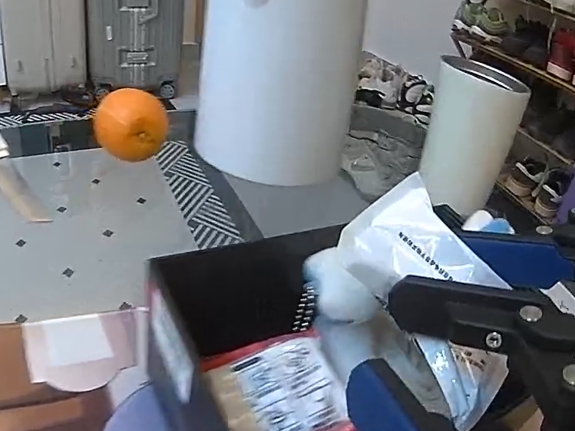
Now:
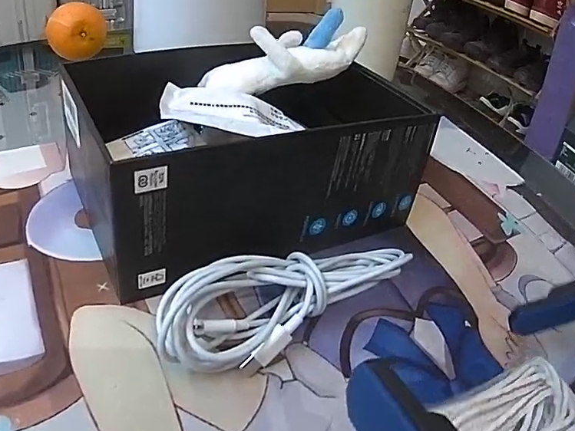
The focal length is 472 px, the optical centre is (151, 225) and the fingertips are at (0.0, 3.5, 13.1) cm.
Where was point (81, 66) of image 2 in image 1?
[176, 260]
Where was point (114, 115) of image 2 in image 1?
[218, 325]
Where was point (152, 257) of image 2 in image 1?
out of view
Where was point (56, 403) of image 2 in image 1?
out of view
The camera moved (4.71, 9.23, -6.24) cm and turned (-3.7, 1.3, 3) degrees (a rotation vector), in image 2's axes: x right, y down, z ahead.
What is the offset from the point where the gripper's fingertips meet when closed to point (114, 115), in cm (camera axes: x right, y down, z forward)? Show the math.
Same point in image 1: (218, 325)
Lens distortion: small
With the camera's turn undone = (218, 325) rotated by (3.7, -1.3, -3) degrees = (211, 290)
Disparity in y = 290 - 115 = 175 px
Pixels from centre = 290 - 225 = 65 px
Depth = (focal length * move down - pixels from centre * move ahead) / disparity = (472 * 9.23 - 65 * (-6.24)) / 175 = (4356.56 - (-405.6)) / 175 = 4762.16 / 175 = 27.2 cm
Right of the camera = (x - centre x) * depth / focal length = (114 - 151) * 27.2 / 472 = -2.1 cm
Down from the camera = (y - centre y) * depth / focal length = (115 - 225) * 27.2 / 472 = -6.3 cm
Offset = (right, down, depth) - fingertips = (-2.1, -6.3, 27.2) - (0.0, 3.5, 13.1) = (-2.1, -9.8, 14.1) cm
If I closed now, would that point be between the fingertips? no
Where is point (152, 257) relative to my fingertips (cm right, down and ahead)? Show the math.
Same point in image 1: out of view, so can't triangulate
Estimated depth ~ 19.8 cm
Right of the camera = (x - centre x) * depth / focal length = (152 - 151) * 19.8 / 472 = 0.0 cm
Down from the camera = (y - centre y) * depth / focal length = (257 - 225) * 19.8 / 472 = 1.3 cm
Offset = (right, down, depth) - fingertips = (0.0, 1.3, 19.8) - (0.0, 3.5, 13.1) = (0.0, -2.2, 6.7) cm
If I closed now, would that point be between the fingertips? no
